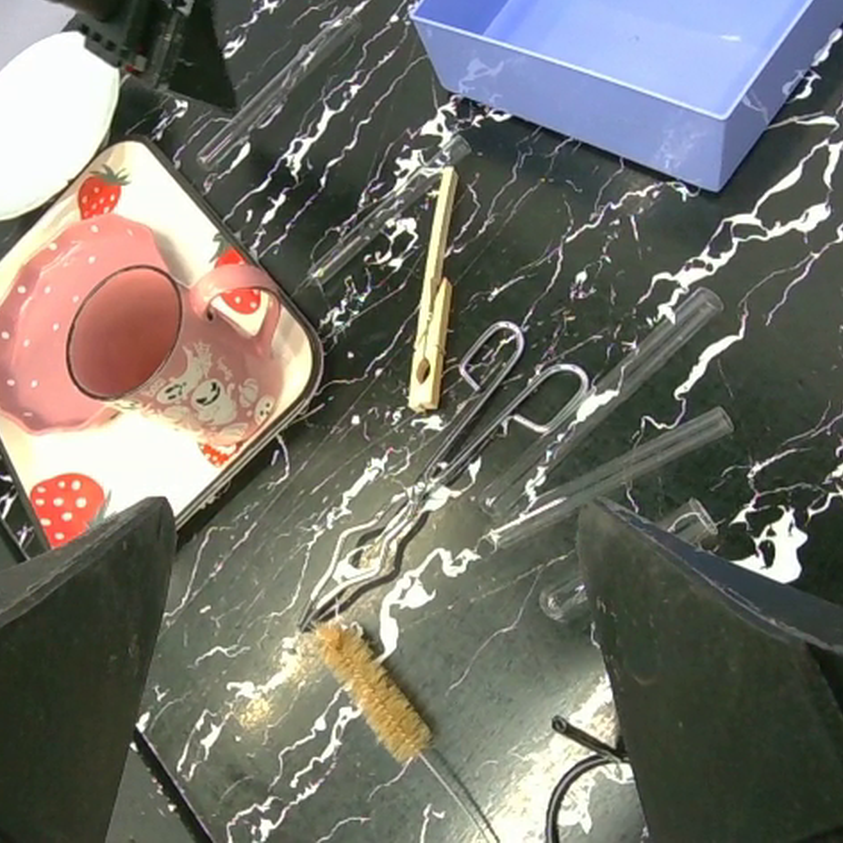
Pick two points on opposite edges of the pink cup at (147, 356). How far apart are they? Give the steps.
Physical size ≈ 13.1 cm
Edges: (66, 358), (274, 354)
Size in pixels = √((274 - 66)² + (358 - 354)²) = 208 px
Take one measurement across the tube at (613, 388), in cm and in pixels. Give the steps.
Physical size ≈ 18.3 cm
Edges: (488, 512), (712, 293)
Size in pixels = √((712 - 488)² + (512 - 293)²) = 313 px
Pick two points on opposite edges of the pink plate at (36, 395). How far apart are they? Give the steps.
Physical size ≈ 19.4 cm
Edges: (31, 430), (107, 215)
Size in pixels = √((107 - 31)² + (430 - 215)²) = 228 px
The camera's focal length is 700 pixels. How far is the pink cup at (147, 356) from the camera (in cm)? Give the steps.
Distance from the camera = focal length · physical size / size in pixels = 700 · 13.1 / 208 = 44.1 cm
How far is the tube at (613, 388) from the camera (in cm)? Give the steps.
Distance from the camera = focal length · physical size / size in pixels = 700 · 18.3 / 313 = 40.9 cm
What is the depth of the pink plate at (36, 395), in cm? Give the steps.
Distance from the camera = focal length · physical size / size in pixels = 700 · 19.4 / 228 = 59.6 cm
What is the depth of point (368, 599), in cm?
43.7
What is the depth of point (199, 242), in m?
0.57
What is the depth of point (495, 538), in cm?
41.6
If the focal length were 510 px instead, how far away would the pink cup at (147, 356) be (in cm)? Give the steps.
Distance from the camera = focal length · physical size / size in pixels = 510 · 13.1 / 208 = 32.1 cm
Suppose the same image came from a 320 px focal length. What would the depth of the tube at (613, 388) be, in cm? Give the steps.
Distance from the camera = focal length · physical size / size in pixels = 320 · 18.3 / 313 = 18.7 cm
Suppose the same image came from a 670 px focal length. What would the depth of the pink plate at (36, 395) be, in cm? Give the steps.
Distance from the camera = focal length · physical size / size in pixels = 670 · 19.4 / 228 = 57.0 cm
